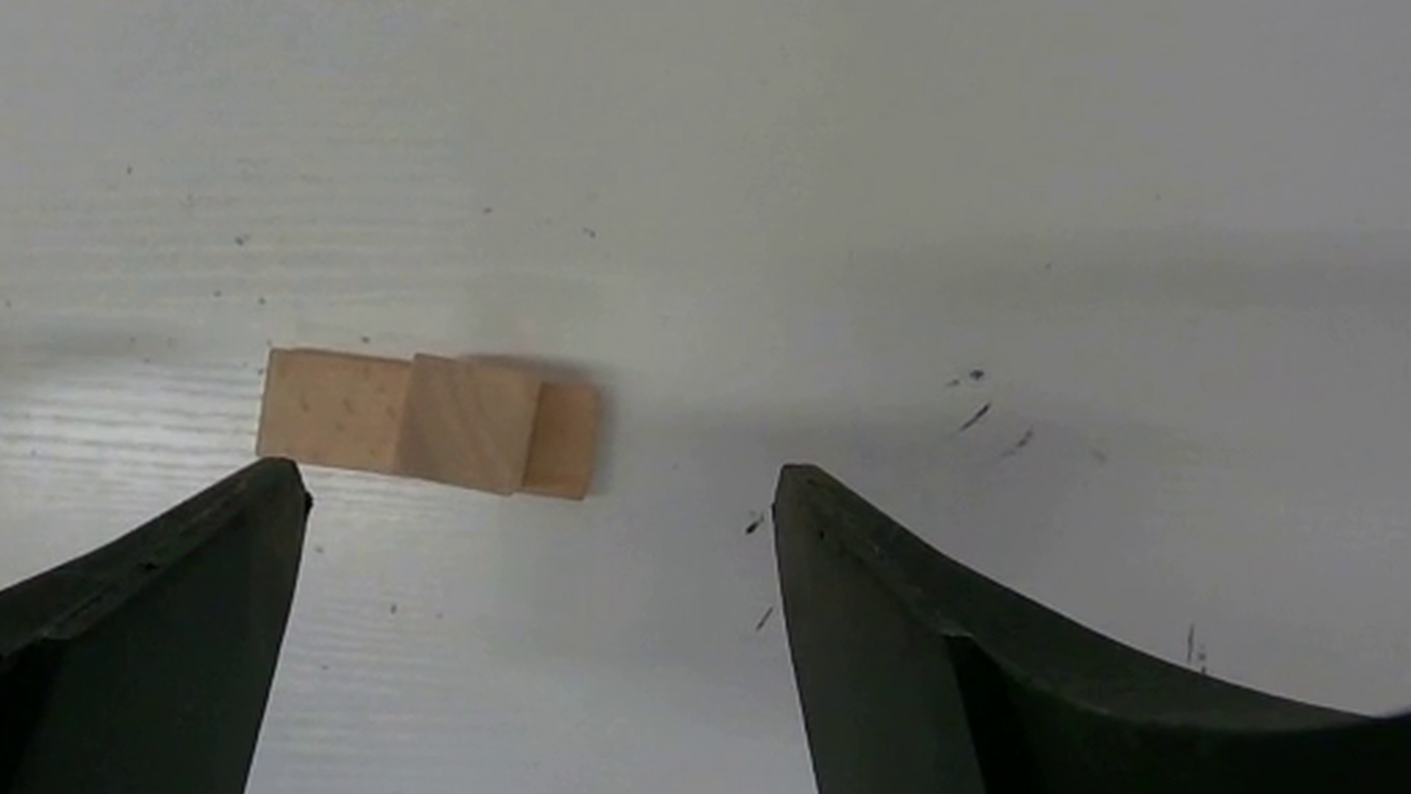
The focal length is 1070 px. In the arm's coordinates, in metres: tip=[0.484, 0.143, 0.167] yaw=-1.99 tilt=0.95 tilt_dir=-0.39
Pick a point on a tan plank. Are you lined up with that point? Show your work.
Tan plank: pixel (471, 411)
Where the gripper would land, going straight down: (586, 465)
Error right in the image: about -0.026 m
Error up in the image: about 0.014 m
Image right, in the arm's axes = (cos(yaw), sin(yaw)) = (cos(-1.99), sin(-1.99)) = (-0.407, -0.913)
Image up, in the arm's axes = (-sin(yaw), cos(yaw)) = (0.913, -0.407)
Move = error right * image right + error up * image up = -0.026 * (-0.407, -0.913) + 0.014 * (0.913, -0.407) = (0.023, 0.018) m
Goal = tip + move = (0.484, 0.143) + (0.023, 0.018) = (0.507, 0.161) m
Length of the move = sqrt(0.023^2 + 0.018^2) = 0.029 m
Lined up (within 0.02 m)? 0.029 >= 0.02, so no
